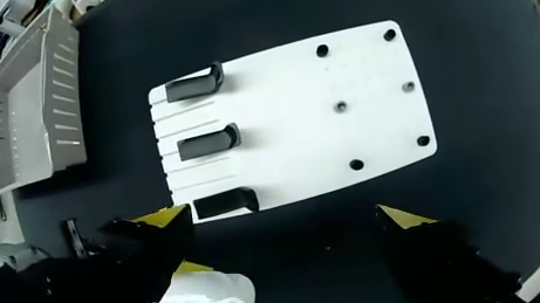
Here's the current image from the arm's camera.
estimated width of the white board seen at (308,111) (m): 0.159
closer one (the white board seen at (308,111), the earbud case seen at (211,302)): earbud case
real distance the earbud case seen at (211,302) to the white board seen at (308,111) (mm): 191
